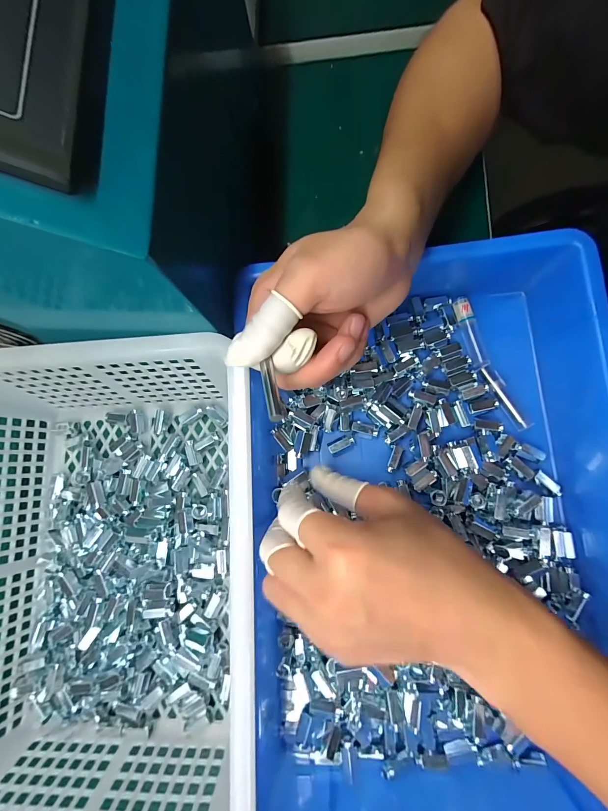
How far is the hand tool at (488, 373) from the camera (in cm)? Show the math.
Edges: (458, 298), (519, 428)
True size across the view ~ 11.5 cm
Size in pixels = sqrt((519 - 458)**2 + (428 - 298)**2) = 144 px
Focal length ~ 330 px
Distance = focal length * true size / size in pixels = 330 * 11.5 / 144 = 26.4 cm
